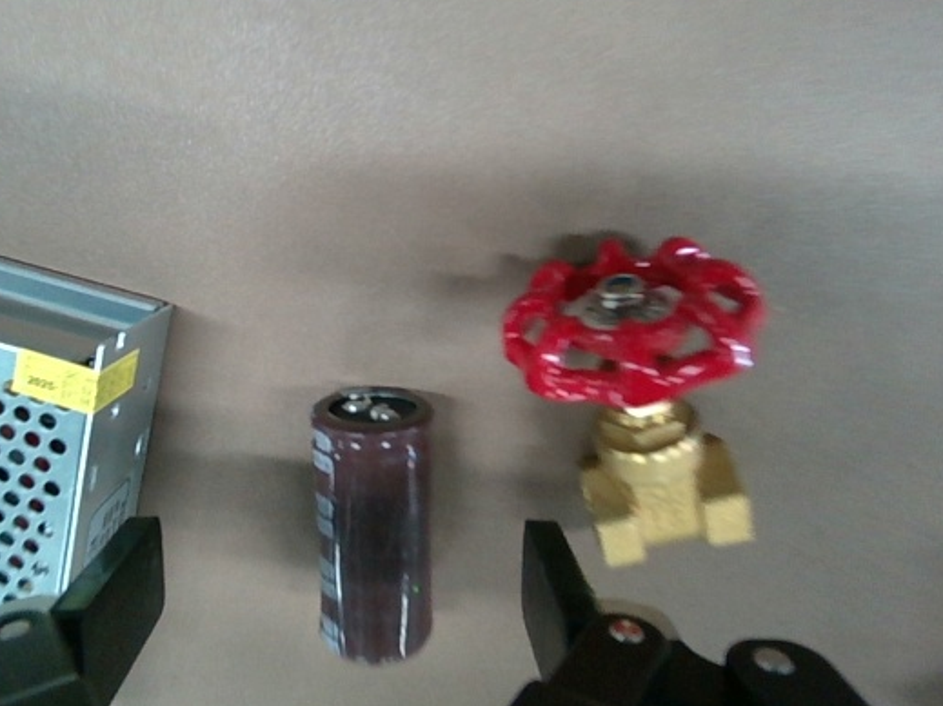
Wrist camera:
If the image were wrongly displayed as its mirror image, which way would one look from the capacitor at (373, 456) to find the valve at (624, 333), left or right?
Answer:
left
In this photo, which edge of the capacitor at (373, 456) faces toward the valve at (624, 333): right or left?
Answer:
right
